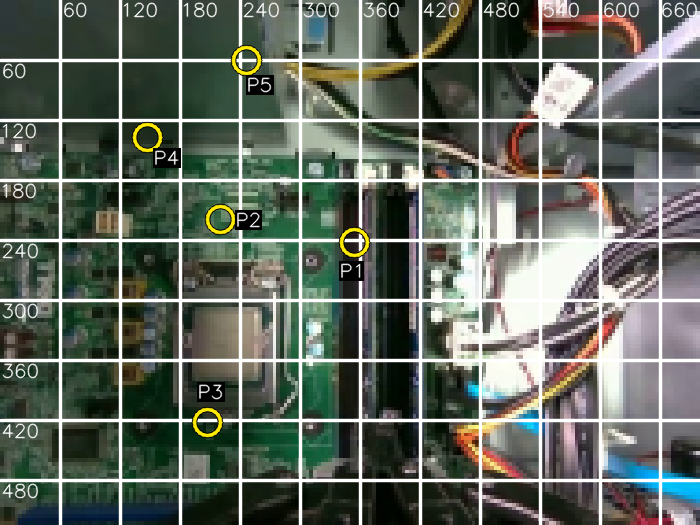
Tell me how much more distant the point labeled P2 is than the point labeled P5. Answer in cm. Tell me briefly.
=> About 6.6 centimetres.
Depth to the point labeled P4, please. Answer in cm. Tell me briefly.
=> 20.4 centimetres from the camera.
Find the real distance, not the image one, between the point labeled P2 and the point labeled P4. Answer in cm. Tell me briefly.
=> ~5.3 centimetres
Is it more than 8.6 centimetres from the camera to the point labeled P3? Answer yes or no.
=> Yes
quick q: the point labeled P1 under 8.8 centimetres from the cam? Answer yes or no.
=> No
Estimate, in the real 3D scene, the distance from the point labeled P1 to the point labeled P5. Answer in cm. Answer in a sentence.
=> They're about 9.3 centimetres apart.
